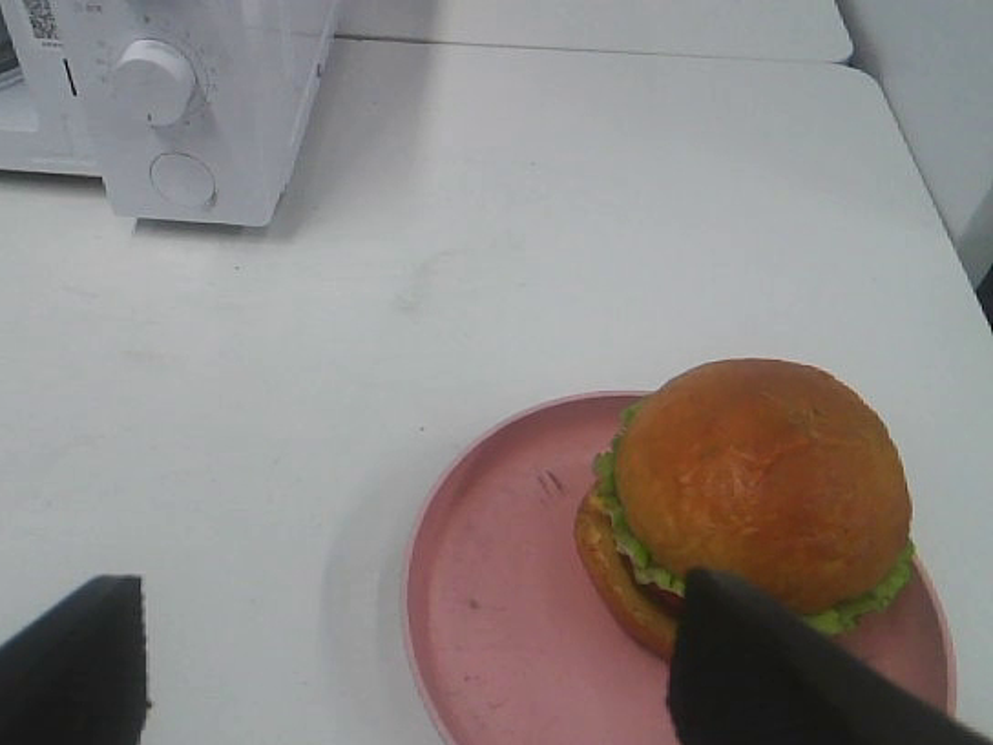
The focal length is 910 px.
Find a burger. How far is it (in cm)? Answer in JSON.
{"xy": [756, 495], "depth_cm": 31.0}
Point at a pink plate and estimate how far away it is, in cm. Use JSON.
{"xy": [519, 640], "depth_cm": 37.2}
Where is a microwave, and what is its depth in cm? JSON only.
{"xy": [192, 94], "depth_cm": 45.4}
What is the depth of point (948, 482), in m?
0.436
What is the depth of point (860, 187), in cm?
59.2
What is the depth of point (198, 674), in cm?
36.6
